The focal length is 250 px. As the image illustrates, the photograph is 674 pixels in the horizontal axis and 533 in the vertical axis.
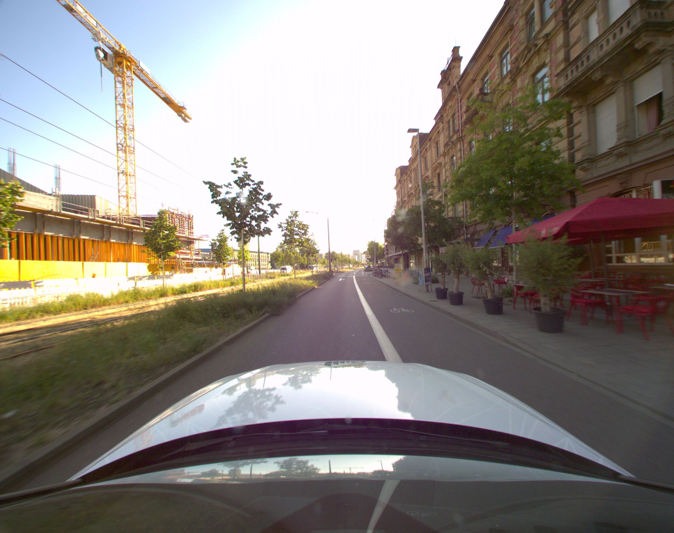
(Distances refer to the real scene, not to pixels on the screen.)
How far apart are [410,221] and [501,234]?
6049mm

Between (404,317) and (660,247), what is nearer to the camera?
(404,317)

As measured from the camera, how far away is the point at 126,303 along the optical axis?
14077mm

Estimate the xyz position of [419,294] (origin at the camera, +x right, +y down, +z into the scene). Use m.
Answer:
(3.79, 1.41, 12.25)

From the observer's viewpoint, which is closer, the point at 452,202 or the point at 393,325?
the point at 393,325

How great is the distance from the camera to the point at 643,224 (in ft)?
15.4

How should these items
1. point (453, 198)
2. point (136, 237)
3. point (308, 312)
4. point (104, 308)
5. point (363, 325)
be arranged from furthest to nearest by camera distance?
point (136, 237)
point (104, 308)
point (453, 198)
point (308, 312)
point (363, 325)

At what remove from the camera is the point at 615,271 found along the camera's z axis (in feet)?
33.2

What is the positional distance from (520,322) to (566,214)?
261 centimetres

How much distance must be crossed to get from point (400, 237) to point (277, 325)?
70.5 ft

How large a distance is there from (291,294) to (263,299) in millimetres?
2061

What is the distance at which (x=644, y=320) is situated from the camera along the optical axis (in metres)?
5.34

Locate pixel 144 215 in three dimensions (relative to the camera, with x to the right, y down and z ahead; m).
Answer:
(-35.82, -8.95, 45.92)

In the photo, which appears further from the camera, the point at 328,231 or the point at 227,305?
the point at 328,231

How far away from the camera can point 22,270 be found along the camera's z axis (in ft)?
54.2

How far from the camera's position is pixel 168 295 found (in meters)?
17.1

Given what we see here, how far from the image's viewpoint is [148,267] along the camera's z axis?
33125 mm

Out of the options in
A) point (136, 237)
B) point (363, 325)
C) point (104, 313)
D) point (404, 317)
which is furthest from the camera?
point (136, 237)

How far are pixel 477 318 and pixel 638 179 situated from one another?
8.83 metres

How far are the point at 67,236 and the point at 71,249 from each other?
53.5 inches

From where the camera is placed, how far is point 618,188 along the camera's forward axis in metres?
9.76

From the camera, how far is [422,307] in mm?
9260

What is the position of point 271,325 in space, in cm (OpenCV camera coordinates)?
(-185, 157, 667)
